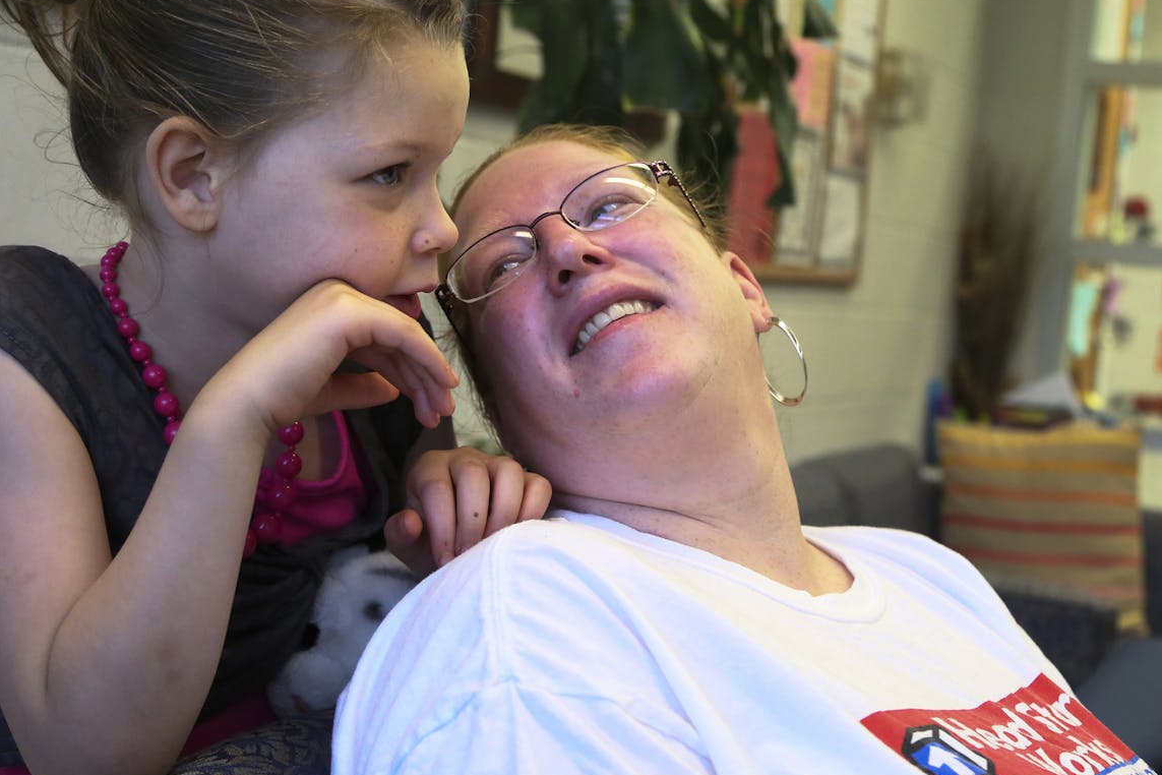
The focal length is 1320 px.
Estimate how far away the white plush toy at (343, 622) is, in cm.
120.2
